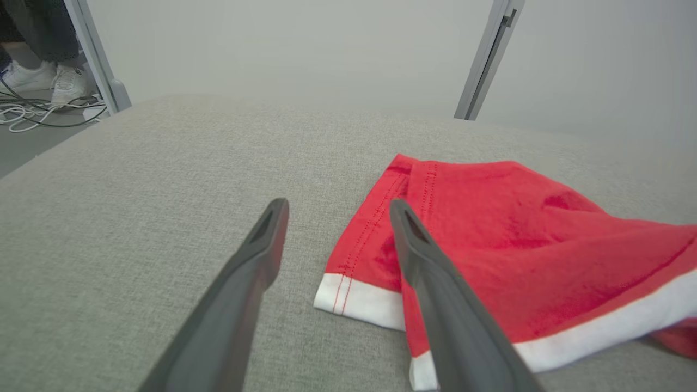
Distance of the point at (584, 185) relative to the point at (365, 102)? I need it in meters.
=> roughly 0.543m
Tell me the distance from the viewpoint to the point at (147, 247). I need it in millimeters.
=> I'd say 182mm.
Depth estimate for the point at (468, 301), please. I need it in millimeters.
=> Around 63mm.
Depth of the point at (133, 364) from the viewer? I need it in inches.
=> 5.2in, roughly.
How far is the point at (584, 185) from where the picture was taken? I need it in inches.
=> Roughly 10.6in.
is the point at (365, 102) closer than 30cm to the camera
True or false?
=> False.
